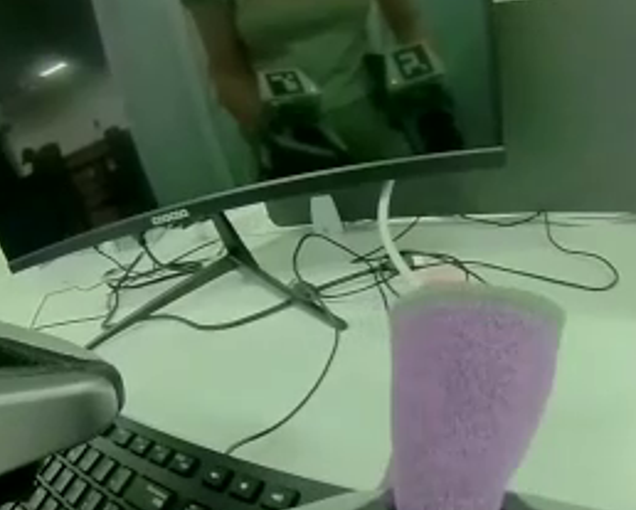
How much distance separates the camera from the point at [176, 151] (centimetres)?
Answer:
35.5 centimetres
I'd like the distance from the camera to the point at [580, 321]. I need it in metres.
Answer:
0.215 metres
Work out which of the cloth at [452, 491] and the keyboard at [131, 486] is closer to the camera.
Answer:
the cloth
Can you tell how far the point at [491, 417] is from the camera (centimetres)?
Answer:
8.4 centimetres
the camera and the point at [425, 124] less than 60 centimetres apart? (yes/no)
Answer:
yes
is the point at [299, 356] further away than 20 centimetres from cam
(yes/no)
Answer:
yes
